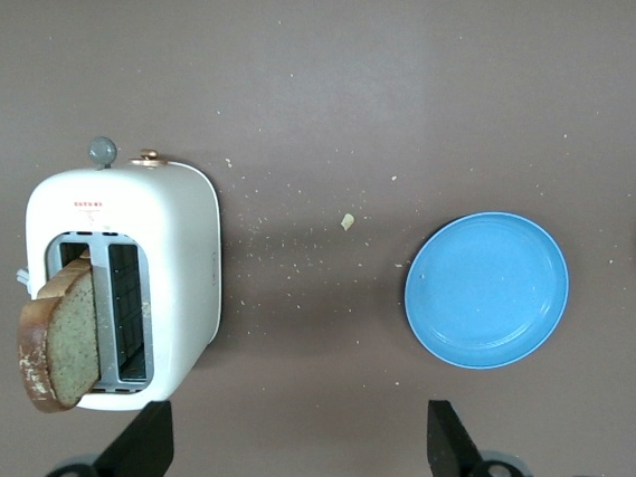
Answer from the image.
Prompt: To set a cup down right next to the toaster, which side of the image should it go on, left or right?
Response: left

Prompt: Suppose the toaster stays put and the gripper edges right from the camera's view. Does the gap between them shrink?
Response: no

